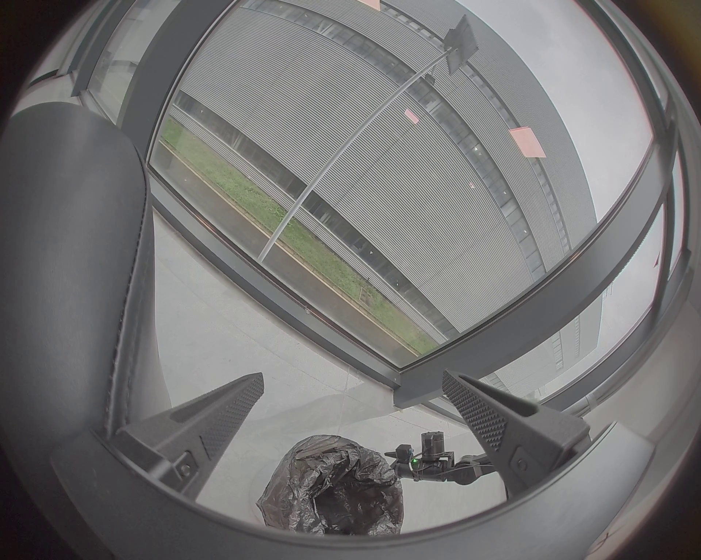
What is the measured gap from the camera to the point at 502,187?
15.87 inches

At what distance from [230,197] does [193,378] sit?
0.512 m

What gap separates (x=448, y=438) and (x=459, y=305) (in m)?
0.821

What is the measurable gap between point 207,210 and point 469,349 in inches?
41.54

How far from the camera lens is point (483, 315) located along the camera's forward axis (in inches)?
24.47

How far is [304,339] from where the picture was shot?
0.631 meters

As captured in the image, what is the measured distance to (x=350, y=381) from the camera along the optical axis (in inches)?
25.61

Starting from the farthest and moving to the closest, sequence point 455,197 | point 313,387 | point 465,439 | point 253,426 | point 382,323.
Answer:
point 465,439 > point 382,323 > point 313,387 > point 455,197 > point 253,426

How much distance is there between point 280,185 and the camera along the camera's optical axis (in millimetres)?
476

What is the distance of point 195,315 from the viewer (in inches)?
16.13

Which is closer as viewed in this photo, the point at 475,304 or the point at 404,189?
the point at 404,189

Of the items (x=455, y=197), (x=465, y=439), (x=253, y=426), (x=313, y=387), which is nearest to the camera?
(x=253, y=426)

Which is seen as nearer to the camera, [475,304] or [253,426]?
[253,426]

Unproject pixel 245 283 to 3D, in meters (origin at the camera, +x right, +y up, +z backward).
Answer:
(-0.333, -0.007, -0.557)

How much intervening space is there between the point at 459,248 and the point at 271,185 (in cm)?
57.0

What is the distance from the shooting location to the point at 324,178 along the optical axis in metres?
0.460

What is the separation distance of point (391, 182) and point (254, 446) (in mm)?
718

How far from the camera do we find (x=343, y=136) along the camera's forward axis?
401mm

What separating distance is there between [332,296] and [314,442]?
0.448 meters

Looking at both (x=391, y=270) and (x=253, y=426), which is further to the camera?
(x=391, y=270)

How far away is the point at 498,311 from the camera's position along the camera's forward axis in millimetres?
602

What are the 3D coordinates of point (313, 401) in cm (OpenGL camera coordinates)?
(-11.0, -35.8, -50.5)

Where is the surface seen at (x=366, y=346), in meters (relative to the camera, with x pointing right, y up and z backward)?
(0.062, -0.264, -0.752)
